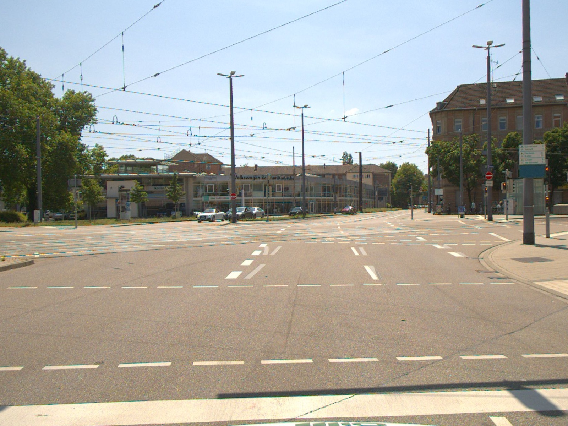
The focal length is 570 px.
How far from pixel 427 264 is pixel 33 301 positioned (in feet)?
33.8

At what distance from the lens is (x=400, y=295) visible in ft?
34.3

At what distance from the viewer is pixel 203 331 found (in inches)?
281

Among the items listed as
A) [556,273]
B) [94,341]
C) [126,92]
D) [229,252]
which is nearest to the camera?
[94,341]

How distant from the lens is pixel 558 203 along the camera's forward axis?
68.8m

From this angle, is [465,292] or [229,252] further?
[229,252]

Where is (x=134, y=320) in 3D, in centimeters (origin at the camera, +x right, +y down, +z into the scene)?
(-206, 142, 805)

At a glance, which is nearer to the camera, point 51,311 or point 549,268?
point 51,311

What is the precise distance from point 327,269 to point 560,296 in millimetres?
5939

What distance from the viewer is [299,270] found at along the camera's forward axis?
1449cm

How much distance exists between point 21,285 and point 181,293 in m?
3.52

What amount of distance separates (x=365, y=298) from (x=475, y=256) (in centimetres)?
965

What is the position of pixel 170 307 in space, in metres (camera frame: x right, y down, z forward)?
(-1.77, 1.42, 9.09)

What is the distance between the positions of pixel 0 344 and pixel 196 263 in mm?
9797

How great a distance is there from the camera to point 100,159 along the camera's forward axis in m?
79.5

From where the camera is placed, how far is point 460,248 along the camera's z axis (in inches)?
827

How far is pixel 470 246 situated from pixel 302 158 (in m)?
56.5

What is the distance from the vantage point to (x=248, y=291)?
35.7ft

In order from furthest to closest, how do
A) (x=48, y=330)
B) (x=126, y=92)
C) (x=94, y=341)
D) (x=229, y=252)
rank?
(x=126, y=92)
(x=229, y=252)
(x=48, y=330)
(x=94, y=341)

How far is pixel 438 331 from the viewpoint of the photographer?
7169mm

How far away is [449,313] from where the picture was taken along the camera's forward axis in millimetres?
8428

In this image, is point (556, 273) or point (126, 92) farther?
point (126, 92)

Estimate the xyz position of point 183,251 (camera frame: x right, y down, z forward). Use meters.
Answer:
(-3.48, 1.27, 20.05)
